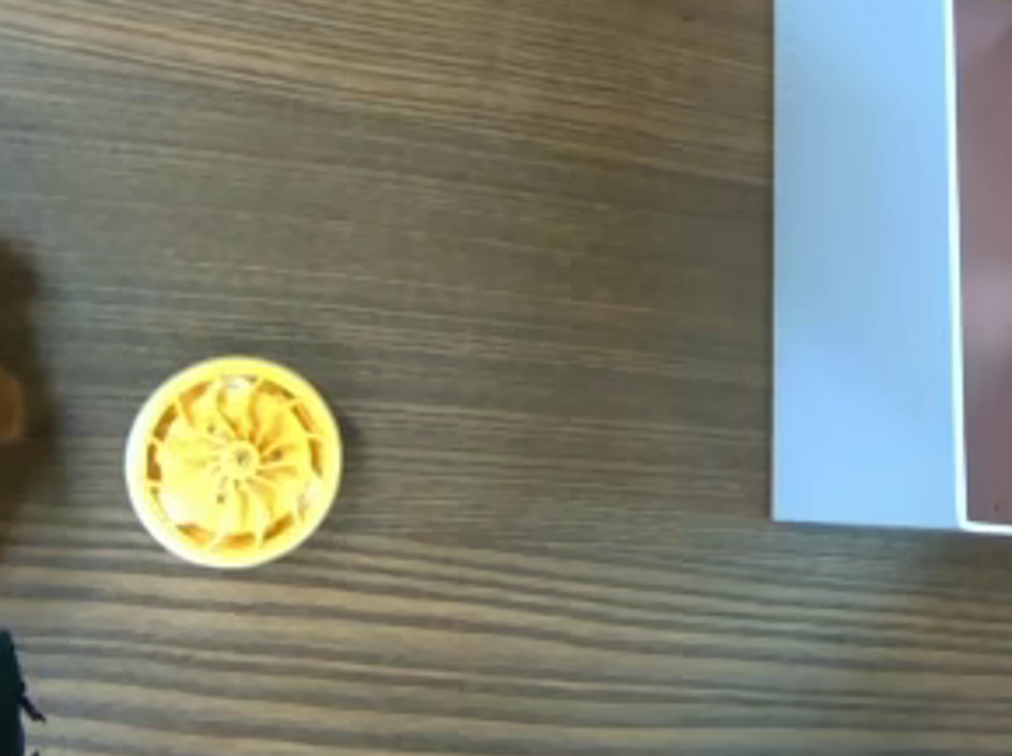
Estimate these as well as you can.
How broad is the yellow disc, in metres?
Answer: 0.050 metres
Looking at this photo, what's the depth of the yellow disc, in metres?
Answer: 0.275 metres
